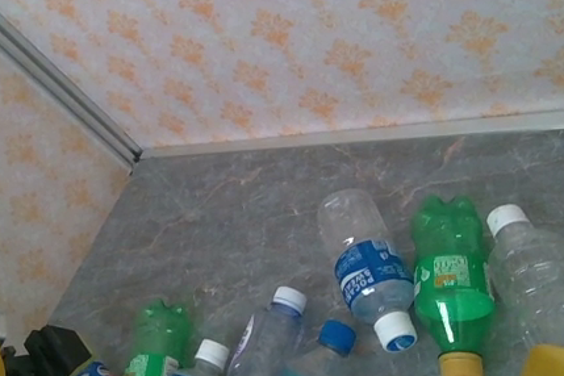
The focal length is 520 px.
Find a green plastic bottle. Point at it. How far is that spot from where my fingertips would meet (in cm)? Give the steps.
Where the fingertips would meet: at (263, 369), depth ≈ 9.3 cm
Green plastic bottle: at (454, 297), depth ≈ 39.8 cm
Forward = object depth − fingertip depth = 39.8 − 9.3 = 30.5 cm
Right of the fingertips ≈ 14.9 cm
Down from the fingertips ≈ 6.0 cm
Straight-line distance = √(forward² + right² + down²) = √(30.5² + 14.9² + 6.0²) = 34.5 cm
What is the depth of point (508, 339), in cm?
41.1
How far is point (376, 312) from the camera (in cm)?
44.0
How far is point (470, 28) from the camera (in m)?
0.499
